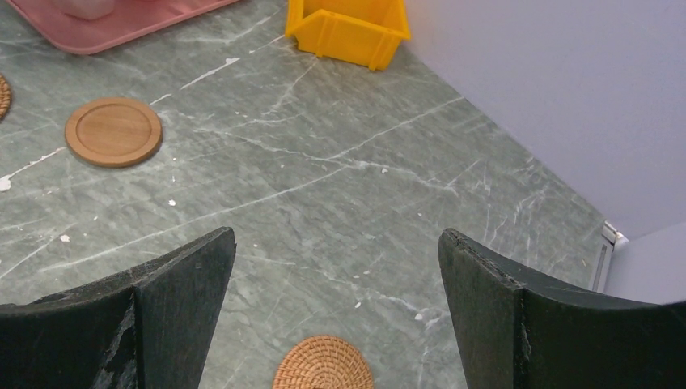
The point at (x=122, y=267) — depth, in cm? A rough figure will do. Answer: Depth: 33 centimeters.
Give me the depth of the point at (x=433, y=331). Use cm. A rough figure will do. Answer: Depth: 40 centimeters.
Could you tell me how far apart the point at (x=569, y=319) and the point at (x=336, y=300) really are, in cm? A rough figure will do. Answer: Roughly 34 centimeters.
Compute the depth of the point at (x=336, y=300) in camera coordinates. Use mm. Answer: It's 379 millimeters away.
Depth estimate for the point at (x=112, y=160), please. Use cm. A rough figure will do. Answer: That's 36 centimeters.
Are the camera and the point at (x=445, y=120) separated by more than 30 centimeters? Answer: Yep
